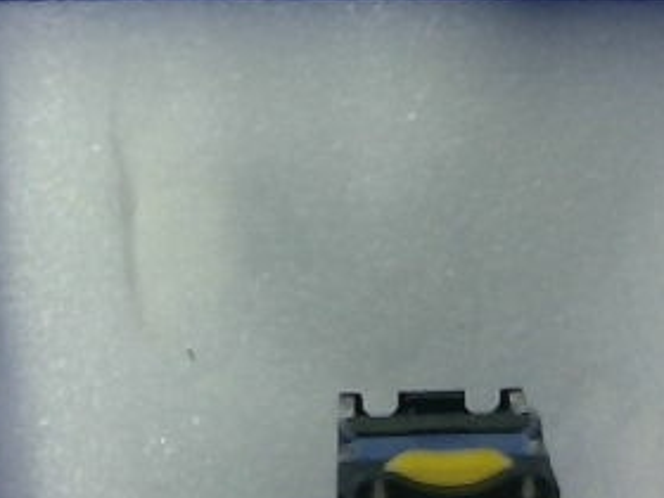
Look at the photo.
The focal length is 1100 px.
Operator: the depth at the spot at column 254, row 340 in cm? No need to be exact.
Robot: 21 cm
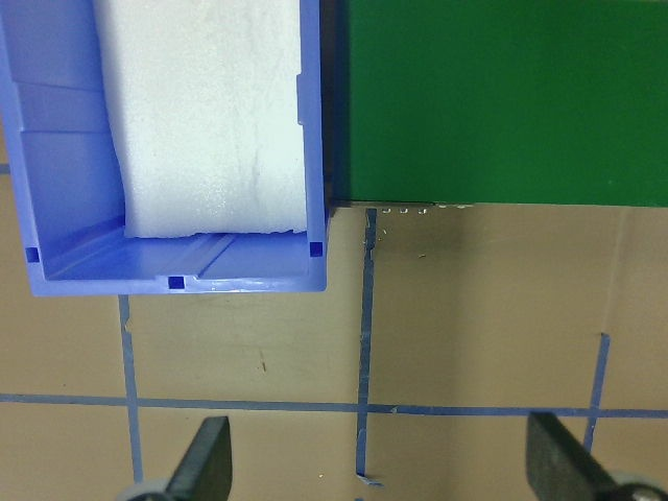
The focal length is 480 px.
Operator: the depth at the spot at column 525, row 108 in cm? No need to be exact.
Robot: 36 cm
